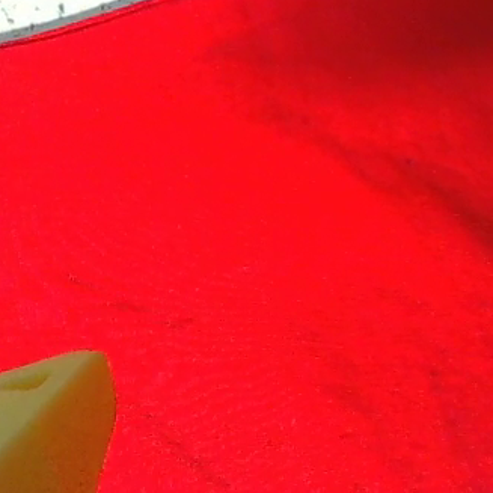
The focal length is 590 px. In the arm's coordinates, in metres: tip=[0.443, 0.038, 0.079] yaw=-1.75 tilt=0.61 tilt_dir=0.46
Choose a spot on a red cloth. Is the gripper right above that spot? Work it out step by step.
Red cloth: at (324, 189)
Where the gripper would land: (415, 298)
Offset right in the picture ≈ -0.024 m
Offset up in the picture ≈ 0.028 m
Picture right, in the arm's axes = (cos(yaw), sin(yaw)) = (cos(-1.75), sin(-1.75)) = (-0.178, -0.984)
Picture up, in the arm's axes = (-sin(yaw), cos(yaw)) = (0.984, -0.178)
Move = offset right * picture right + offset up * picture up = -0.024 * (-0.178, -0.984) + 0.028 * (0.984, -0.178) = (0.032, 0.019) m
Target = tip + move = (0.443, 0.038) + (0.032, 0.019) = (0.475, 0.057) m
Distance to move = sqrt(0.032^2 + 0.019^2) = 0.037 m
Lined up (within 0.02 m)? 0.037 >= 0.02, so no
